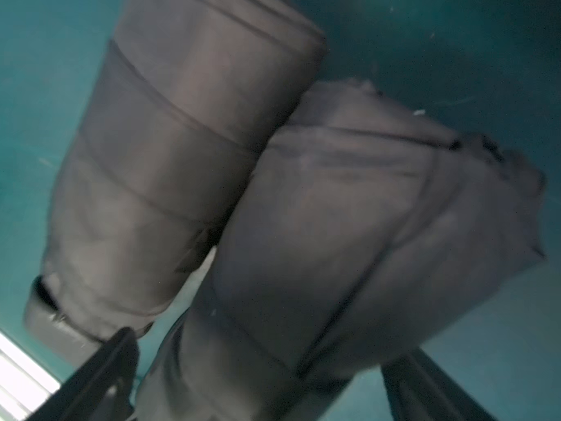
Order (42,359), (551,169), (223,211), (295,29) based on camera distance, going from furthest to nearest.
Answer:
1. (42,359)
2. (551,169)
3. (223,211)
4. (295,29)

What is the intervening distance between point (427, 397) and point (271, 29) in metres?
0.09

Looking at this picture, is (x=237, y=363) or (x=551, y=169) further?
(x=551, y=169)

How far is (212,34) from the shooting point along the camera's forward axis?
0.06 metres

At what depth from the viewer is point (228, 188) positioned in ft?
0.27

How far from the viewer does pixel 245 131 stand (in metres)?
0.07

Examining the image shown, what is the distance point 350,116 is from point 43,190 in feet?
0.56

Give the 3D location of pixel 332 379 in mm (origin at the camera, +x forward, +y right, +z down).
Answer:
(74, 12, 39)

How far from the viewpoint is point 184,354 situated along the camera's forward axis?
0.09 metres

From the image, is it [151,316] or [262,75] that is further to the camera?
[151,316]

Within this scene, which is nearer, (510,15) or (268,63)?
(268,63)

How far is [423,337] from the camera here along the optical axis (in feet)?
0.22

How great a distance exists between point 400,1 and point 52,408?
5.98 inches

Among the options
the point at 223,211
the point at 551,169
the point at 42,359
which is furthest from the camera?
the point at 42,359

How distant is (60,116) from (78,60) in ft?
0.10

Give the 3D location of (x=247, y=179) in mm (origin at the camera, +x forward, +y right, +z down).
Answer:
(83, -11, -9)

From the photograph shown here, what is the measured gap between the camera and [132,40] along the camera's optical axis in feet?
0.24

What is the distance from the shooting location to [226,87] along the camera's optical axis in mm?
68

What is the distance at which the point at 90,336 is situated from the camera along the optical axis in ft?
0.38

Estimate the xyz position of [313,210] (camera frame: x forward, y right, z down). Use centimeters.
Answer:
(6.5, 0.7, 0.0)

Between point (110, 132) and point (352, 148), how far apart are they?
0.07 meters

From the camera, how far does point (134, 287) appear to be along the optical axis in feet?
0.32

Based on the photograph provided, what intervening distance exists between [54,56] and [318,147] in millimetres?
145
